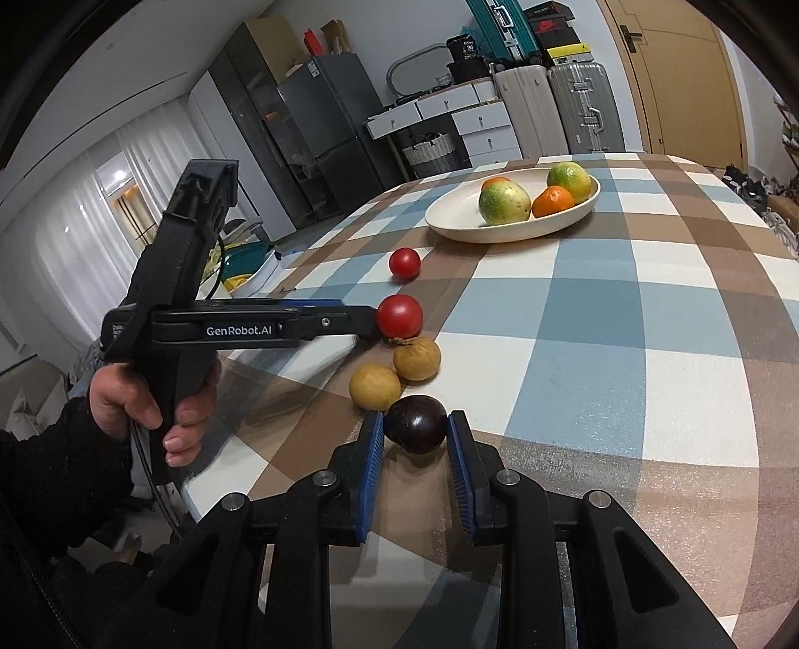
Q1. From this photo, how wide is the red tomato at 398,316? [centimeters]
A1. approximately 3.1 centimeters

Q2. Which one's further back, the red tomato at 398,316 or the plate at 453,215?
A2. the plate

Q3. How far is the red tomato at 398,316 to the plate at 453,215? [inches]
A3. approximately 8.3 inches

